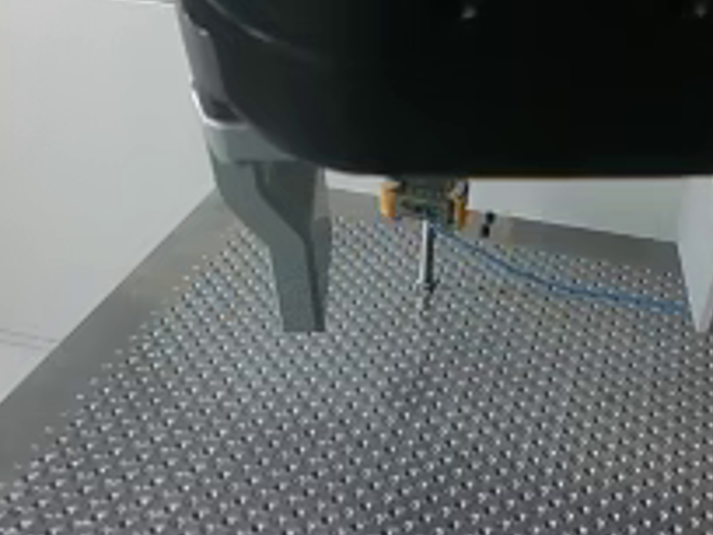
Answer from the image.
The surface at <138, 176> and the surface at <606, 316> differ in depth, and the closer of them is the surface at <606, 316>.
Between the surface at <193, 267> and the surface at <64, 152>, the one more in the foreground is the surface at <193, 267>.
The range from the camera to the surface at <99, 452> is 29.2 inches.
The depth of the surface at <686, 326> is 35.2 inches.
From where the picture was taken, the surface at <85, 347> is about 33.4 inches away.
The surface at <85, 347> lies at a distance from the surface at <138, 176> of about 36.5 inches.
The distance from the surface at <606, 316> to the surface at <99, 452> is 17.1 inches.
